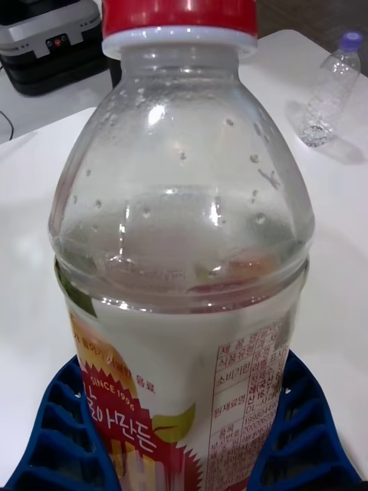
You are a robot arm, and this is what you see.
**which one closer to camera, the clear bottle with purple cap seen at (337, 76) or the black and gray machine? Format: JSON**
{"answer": "clear bottle with purple cap"}

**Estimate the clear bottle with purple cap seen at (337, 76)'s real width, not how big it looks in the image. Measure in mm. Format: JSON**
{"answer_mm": 66}

